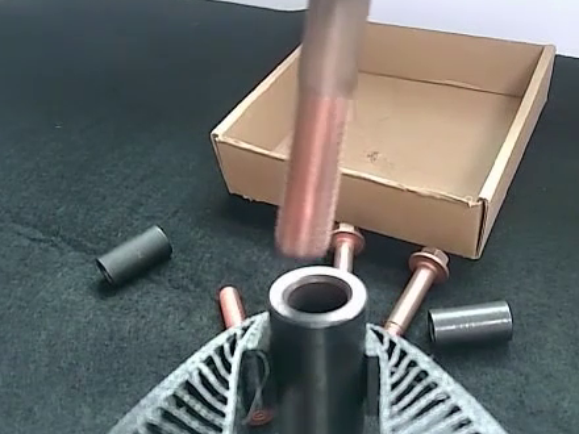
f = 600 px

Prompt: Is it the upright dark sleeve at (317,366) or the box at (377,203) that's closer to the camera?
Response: The upright dark sleeve.

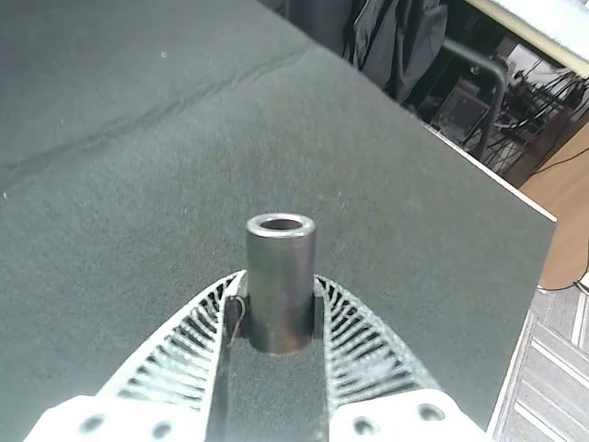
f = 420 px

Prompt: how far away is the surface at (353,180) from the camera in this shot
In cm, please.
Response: 35.1 centimeters.

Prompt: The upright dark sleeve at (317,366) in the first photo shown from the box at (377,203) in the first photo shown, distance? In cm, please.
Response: 20.0 centimeters.

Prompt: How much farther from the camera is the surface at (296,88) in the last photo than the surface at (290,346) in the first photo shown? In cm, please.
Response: 30.0 centimeters.

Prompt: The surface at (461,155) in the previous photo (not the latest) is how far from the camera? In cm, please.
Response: 36.5 centimeters.

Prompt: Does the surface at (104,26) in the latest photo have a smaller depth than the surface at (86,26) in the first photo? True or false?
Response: True.

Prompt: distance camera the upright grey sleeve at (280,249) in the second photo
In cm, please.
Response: 11.4 centimeters.

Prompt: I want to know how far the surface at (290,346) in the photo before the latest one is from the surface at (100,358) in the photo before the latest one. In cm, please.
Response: 21.5 centimeters.

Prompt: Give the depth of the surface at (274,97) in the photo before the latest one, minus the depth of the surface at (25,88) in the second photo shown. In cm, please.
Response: 9.2 centimeters.

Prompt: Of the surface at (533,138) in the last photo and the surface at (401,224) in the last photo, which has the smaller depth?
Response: The surface at (401,224) in the last photo.

